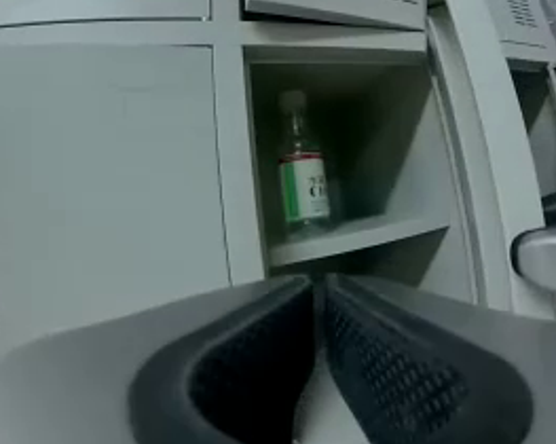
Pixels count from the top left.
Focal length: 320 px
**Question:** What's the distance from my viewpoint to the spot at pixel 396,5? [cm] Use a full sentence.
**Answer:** Looking through the camera, the spot at pixel 396,5 is about 31.5 cm away.

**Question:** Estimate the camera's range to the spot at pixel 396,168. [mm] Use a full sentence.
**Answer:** Looking through the camera, the spot at pixel 396,168 is about 497 mm away.

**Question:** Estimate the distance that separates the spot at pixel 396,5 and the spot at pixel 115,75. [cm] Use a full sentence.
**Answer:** A straight line from the spot at pixel 396,5 to the spot at pixel 115,75 would be 33.6 cm long.

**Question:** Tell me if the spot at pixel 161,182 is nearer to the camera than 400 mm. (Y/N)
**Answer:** Y

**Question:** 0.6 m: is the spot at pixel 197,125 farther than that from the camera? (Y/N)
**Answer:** N

